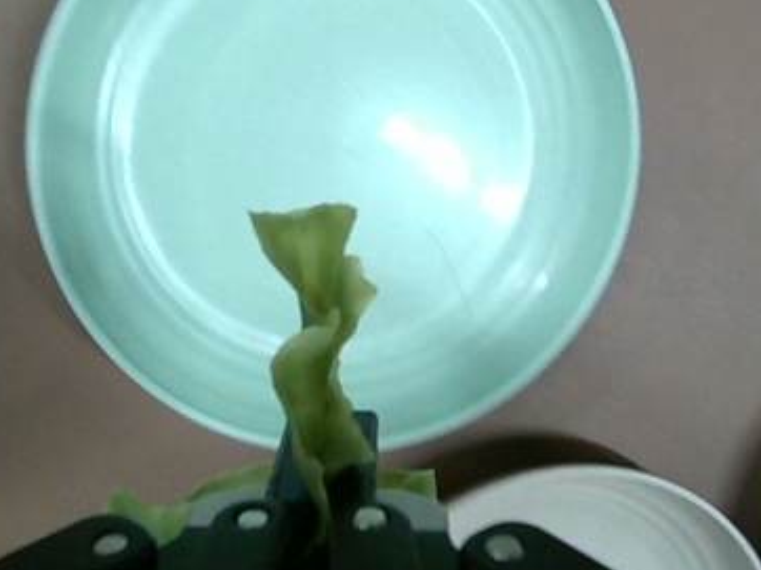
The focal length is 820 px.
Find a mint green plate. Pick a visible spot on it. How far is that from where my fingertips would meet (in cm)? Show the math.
Where the fingertips would meet: pixel (331, 483), depth ~ 16.4 cm
Mint green plate: pixel (331, 13), depth ~ 27.2 cm
Forward = object depth - fingertip depth = 27.2 - 16.4 = 10.8 cm
Right of the fingertips ~ -0.7 cm
Down from the fingertips ~ -11.6 cm
Total distance = sqrt(forward**2 + right**2 + down**2) = sqrt(10.8**2 + (-0.7)**2 + (-11.6)**2) = 15.9 cm
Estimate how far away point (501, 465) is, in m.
0.311
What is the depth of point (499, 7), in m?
0.282
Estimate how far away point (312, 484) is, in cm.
13.1
